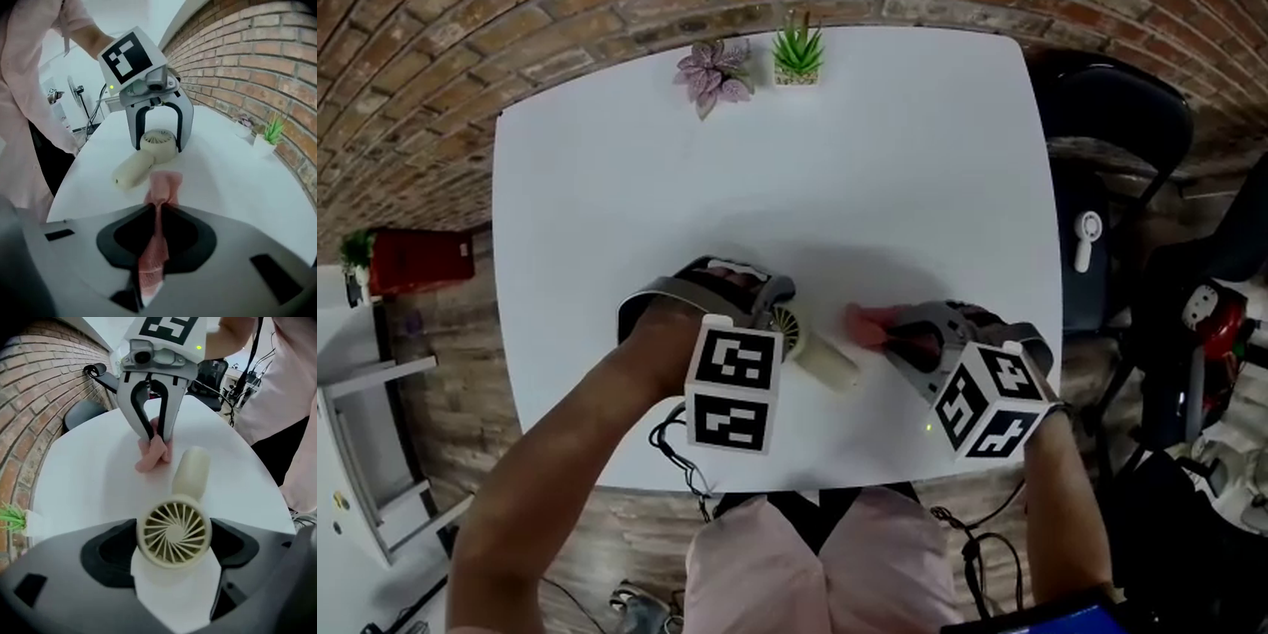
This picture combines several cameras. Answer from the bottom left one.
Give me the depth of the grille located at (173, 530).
8.5 cm
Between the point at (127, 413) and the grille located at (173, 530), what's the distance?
15.6 cm
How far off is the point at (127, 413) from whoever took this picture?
11.4 cm
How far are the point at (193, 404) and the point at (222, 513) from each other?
31.3 cm
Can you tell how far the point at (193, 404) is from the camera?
23.8 cm
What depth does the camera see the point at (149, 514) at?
9.2 cm
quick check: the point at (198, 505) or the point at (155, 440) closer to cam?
the point at (198, 505)
